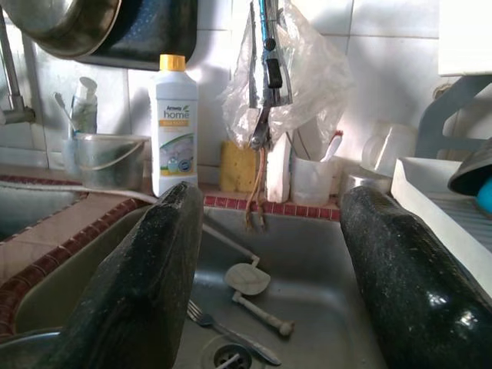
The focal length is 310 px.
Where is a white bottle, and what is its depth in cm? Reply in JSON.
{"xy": [173, 91], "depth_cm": 48.1}
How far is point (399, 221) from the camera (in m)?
0.071
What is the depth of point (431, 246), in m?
0.063
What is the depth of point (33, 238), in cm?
38.0
